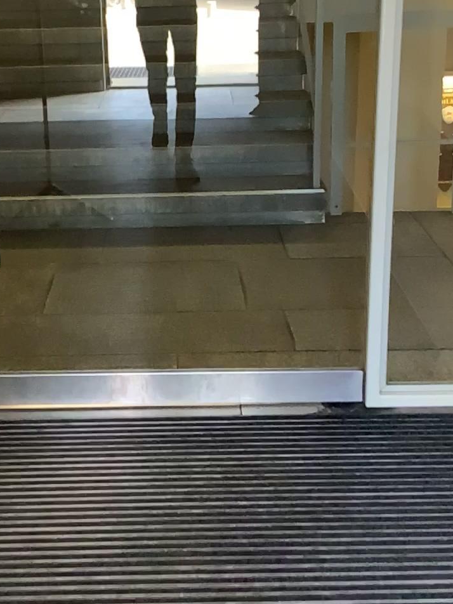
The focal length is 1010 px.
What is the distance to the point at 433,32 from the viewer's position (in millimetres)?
4848

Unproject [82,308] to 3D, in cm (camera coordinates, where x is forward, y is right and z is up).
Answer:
(371, -53, -2)

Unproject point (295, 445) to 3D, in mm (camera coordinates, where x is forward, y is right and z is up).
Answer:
(2855, 189, -393)

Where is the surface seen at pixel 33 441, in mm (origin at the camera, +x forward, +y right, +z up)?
(2870, -543, -392)

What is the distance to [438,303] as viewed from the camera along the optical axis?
3.75m

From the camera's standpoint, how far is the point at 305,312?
371 cm

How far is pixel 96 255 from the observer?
169 inches

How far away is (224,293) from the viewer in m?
3.88

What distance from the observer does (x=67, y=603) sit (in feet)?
7.29

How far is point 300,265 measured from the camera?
13.8 feet

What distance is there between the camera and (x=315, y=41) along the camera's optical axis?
15.0 feet

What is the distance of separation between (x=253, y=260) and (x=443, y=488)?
5.90 ft

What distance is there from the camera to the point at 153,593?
7.40 feet
